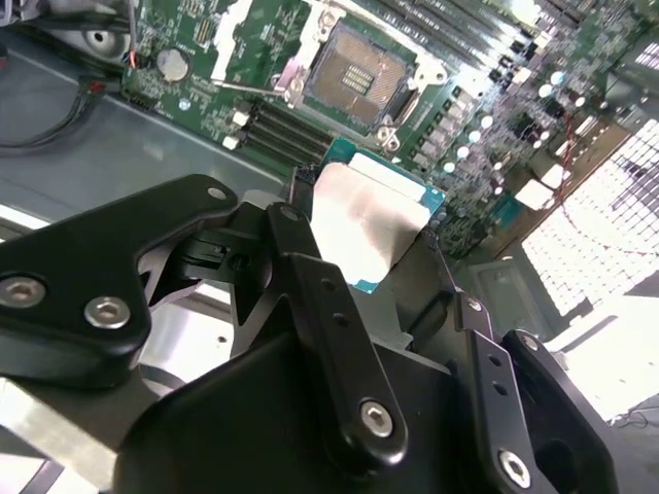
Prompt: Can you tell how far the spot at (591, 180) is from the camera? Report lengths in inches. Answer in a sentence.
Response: The camera is separated from the spot at (591, 180) by 10.6 inches.

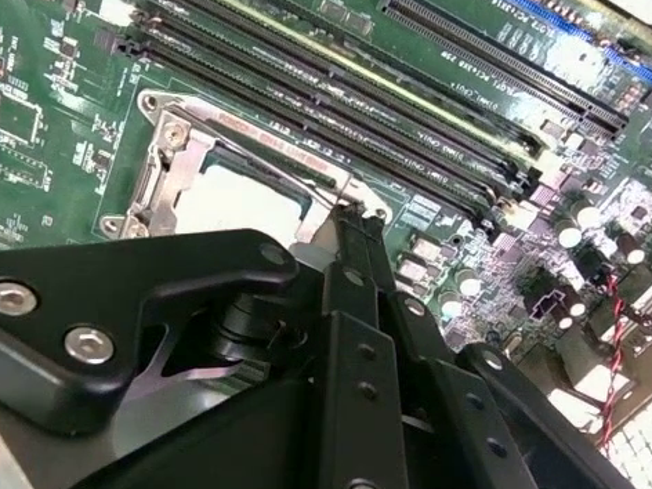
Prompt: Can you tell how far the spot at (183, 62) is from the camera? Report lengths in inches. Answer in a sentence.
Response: The camera is separated from the spot at (183, 62) by 7.3 inches.

